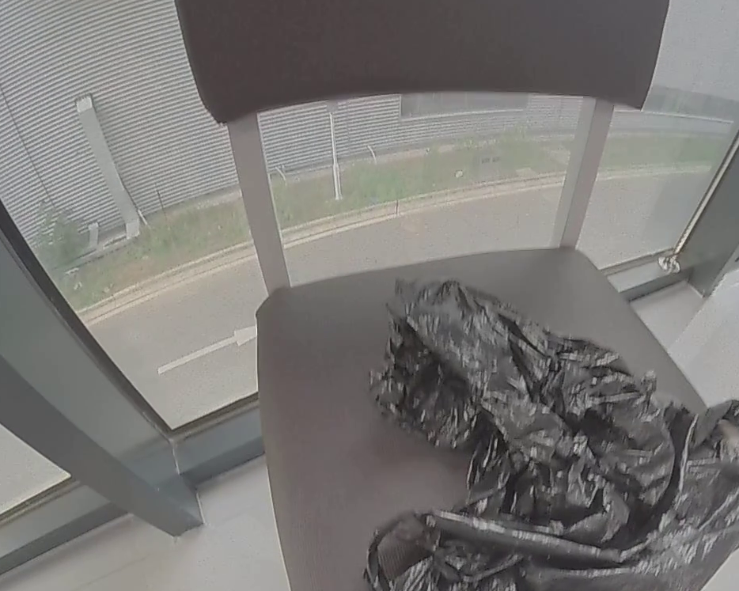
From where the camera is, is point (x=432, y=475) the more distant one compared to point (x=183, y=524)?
no
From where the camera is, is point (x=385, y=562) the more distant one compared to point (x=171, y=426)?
no
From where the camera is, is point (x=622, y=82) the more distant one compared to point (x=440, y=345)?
yes
